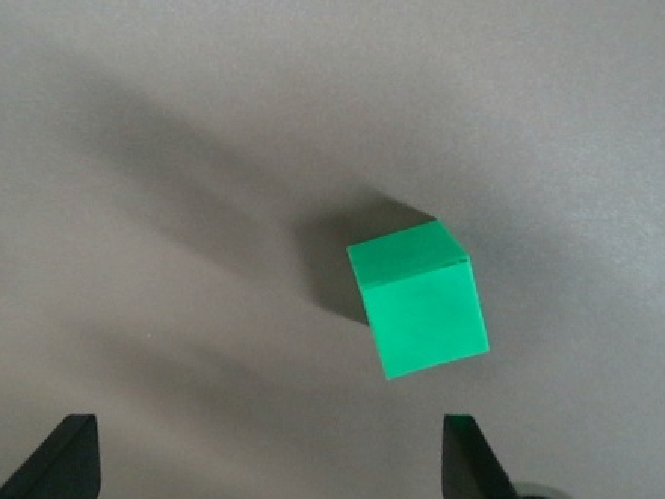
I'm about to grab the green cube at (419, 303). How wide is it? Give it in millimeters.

about 32 mm

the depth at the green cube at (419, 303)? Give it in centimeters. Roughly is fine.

about 17 cm

